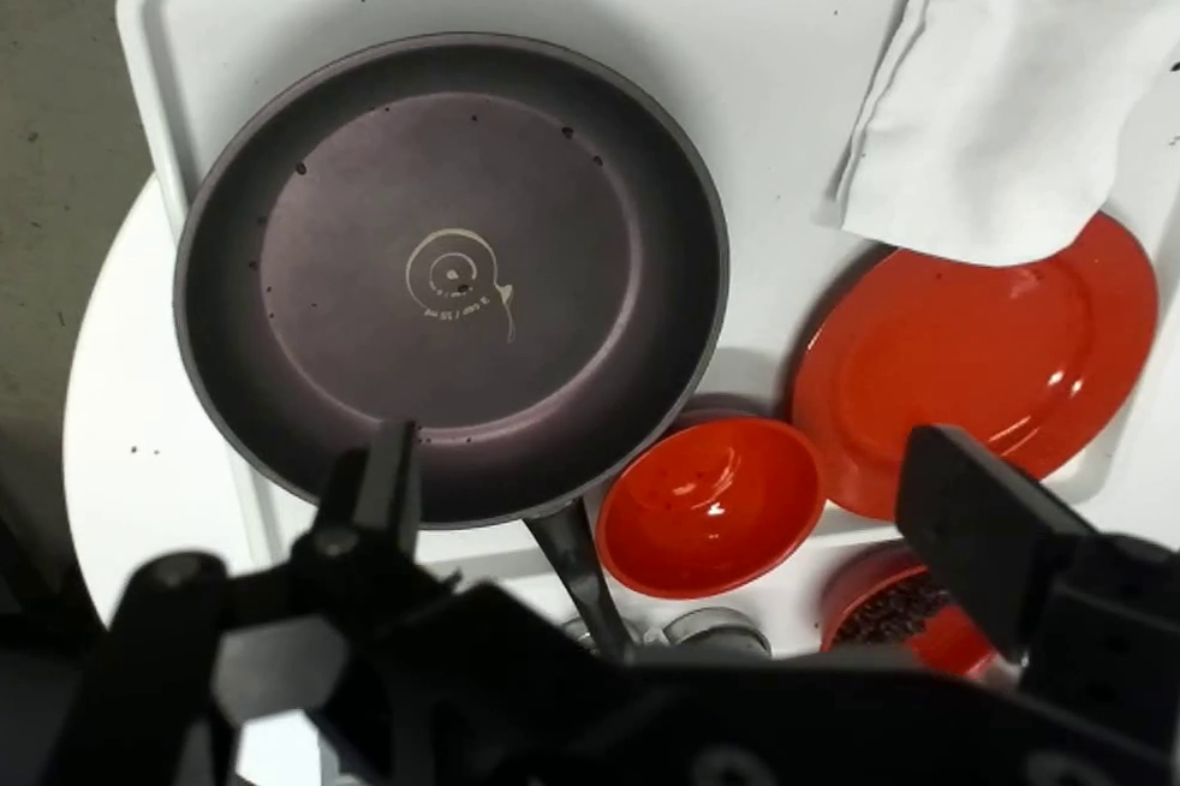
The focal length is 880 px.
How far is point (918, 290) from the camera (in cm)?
59.3
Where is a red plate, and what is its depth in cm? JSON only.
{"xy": [983, 365], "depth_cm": 63.8}
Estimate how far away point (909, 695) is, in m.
0.082
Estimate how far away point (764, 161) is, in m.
0.540
